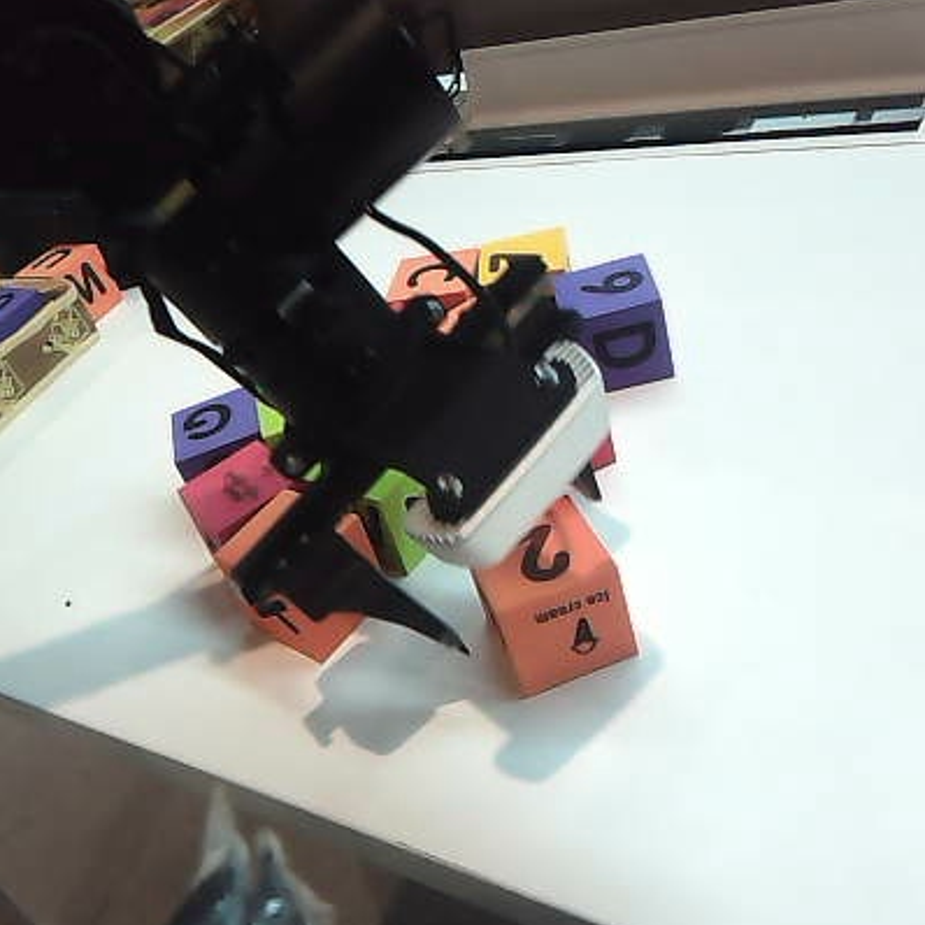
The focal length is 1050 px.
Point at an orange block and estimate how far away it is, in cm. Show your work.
Pixel: (556, 603)
Opposite edges: (493, 620), (615, 569)
Apparent span = sqrt((615 - 493)**2 + (620 - 569)**2) = 132 px
Real span ~ 5.0 cm
Distance from the camera = focal length * real span / apparent span = 1050 * 5.0 / 132 = 39.8 cm
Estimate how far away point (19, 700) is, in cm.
53.1
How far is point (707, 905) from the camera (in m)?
0.346
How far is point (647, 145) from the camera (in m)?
0.784
